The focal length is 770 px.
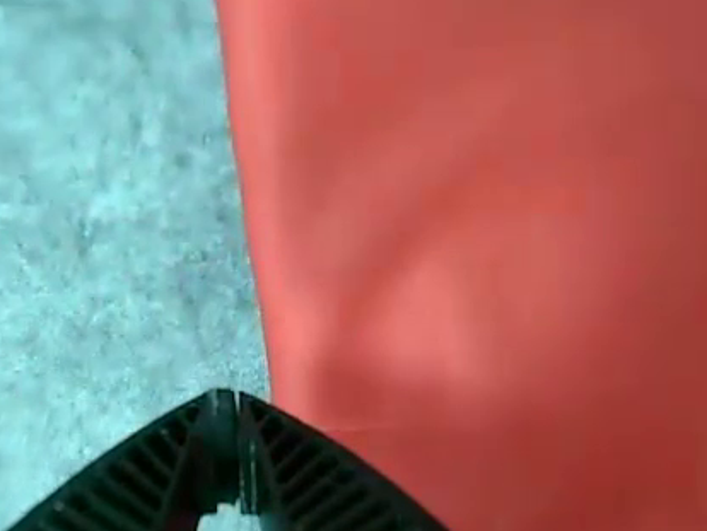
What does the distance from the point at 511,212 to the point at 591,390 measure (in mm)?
44

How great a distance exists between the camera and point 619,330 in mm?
172

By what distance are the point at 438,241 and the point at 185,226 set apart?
53 mm

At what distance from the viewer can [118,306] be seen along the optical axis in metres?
0.169

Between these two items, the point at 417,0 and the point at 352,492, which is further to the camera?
the point at 417,0

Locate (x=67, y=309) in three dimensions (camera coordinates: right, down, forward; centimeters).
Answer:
(-6.4, 1.0, 16.8)

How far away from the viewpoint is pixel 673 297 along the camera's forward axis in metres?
0.171

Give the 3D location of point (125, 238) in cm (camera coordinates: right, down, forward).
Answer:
(-4.9, -0.6, 16.4)

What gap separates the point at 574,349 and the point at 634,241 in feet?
0.083

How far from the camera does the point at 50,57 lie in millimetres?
148

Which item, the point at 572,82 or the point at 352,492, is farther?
the point at 572,82

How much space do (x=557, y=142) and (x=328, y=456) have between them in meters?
0.084

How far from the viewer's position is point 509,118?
15.7 cm

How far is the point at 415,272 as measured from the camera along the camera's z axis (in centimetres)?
16.1

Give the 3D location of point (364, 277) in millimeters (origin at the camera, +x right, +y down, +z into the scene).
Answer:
(2, 2, 160)

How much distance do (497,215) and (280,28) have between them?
5.7 centimetres

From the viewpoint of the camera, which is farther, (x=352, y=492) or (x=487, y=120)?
(x=487, y=120)

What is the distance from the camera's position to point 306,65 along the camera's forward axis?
150 millimetres

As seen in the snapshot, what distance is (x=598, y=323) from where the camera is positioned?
0.171 meters

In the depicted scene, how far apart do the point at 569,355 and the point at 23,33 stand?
129 millimetres

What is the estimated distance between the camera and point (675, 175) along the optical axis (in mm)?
165
